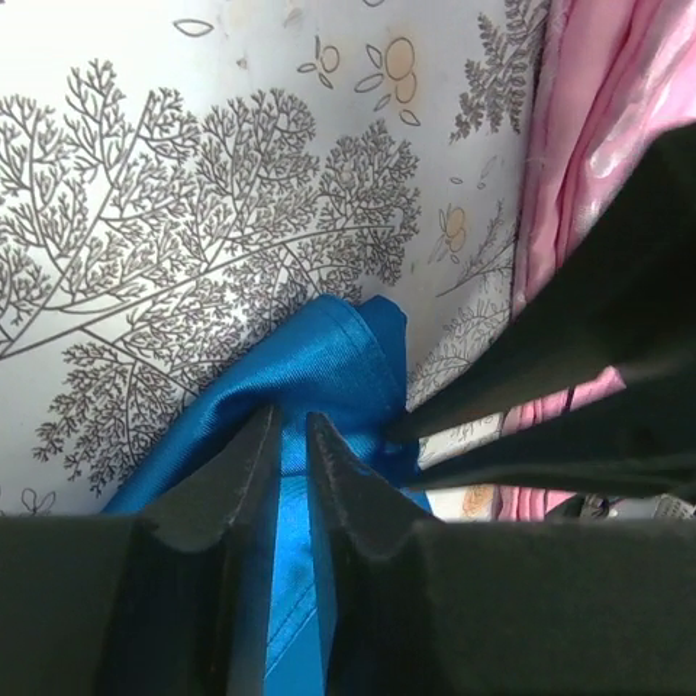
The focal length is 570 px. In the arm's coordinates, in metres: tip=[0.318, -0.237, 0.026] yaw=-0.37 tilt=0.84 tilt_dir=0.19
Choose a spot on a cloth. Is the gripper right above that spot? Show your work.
Cloth: pixel (637, 68)
Where the gripper would land: (288, 420)
Error right in the picture ≈ 0.137 m
Error up in the picture ≈ 0.083 m
Picture right, in the arm's axes = (cos(yaw), sin(yaw)) = (cos(-0.37), sin(-0.37)) = (0.932, -0.362)
Picture up, in the arm's axes = (-sin(yaw), cos(yaw)) = (0.362, 0.932)
Move = error right · picture right + error up · picture up = 0.137 · (0.932, -0.362) + 0.083 · (0.362, 0.932) = (0.158, 0.028) m
Goal = tip + move = (0.318, -0.237) + (0.158, 0.028) = (0.476, -0.209) m
Length of the move = √(0.158² + 0.028²) = 0.160 m
Lined up (within 0.02 m)? 0.160 ≥ 0.02, so no
